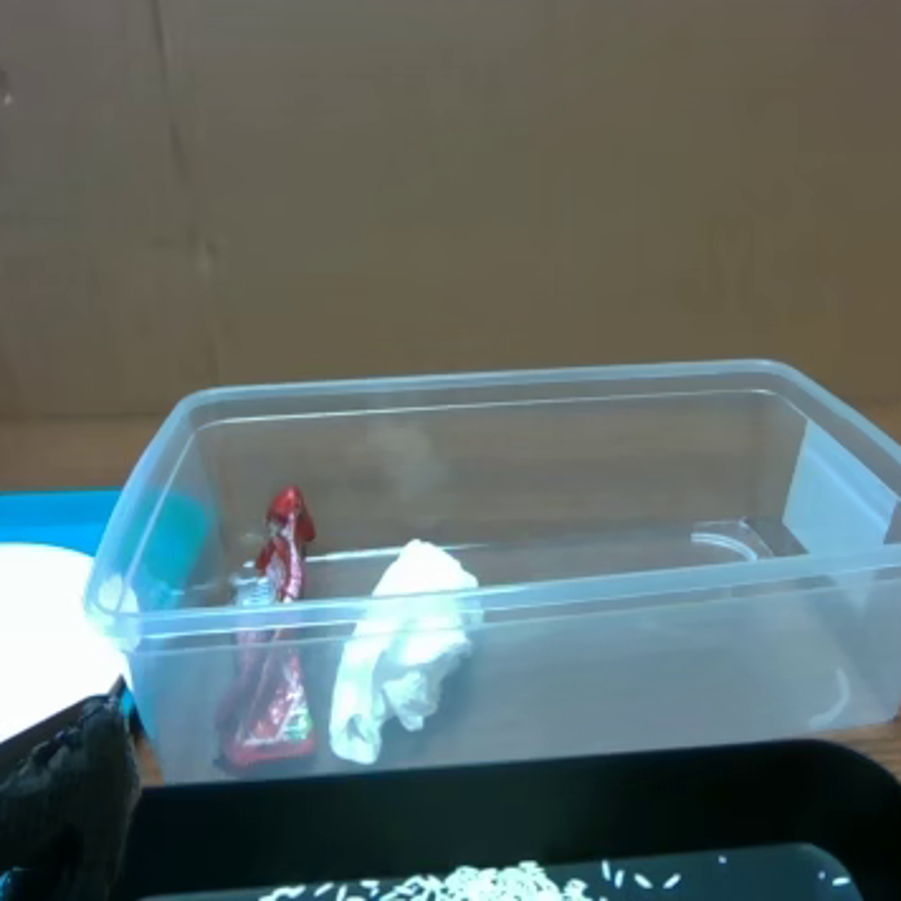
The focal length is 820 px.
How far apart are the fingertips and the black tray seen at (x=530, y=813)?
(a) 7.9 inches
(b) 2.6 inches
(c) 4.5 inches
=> (a) 7.9 inches
